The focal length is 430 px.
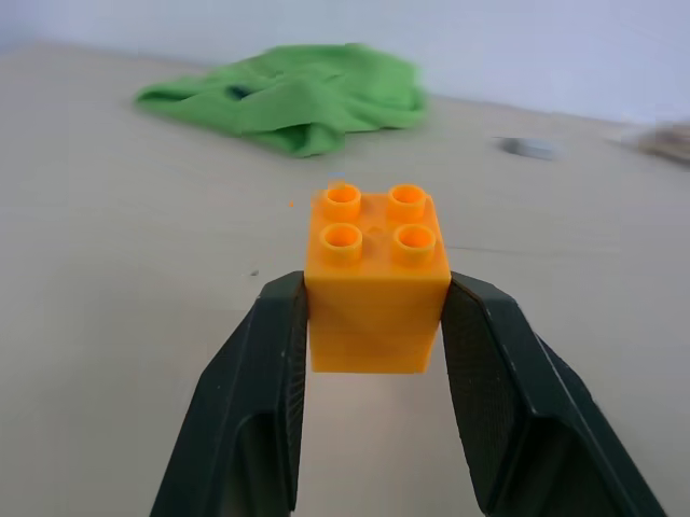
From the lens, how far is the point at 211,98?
38.6 cm

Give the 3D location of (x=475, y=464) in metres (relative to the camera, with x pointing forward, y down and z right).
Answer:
(0.072, 0.035, 0.022)

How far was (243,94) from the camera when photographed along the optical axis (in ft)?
1.322

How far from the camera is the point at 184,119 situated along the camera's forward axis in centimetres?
37.3

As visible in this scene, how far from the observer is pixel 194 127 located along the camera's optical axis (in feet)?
1.181

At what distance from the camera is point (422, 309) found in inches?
3.70

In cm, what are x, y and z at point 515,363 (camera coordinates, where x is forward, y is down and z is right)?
(6.3, 1.5, 2.5)

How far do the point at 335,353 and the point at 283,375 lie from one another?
0.044 metres

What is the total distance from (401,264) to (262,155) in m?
0.266

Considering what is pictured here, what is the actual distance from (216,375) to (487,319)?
0.146 ft

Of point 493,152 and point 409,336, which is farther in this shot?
point 493,152

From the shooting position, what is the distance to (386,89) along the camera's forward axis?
45.5cm

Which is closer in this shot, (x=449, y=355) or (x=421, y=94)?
(x=449, y=355)

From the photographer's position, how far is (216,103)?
0.382 meters

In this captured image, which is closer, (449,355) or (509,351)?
(509,351)

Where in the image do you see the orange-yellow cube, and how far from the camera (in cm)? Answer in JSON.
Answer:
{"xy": [375, 274], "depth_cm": 8.8}

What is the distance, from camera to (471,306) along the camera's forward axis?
0.078 meters
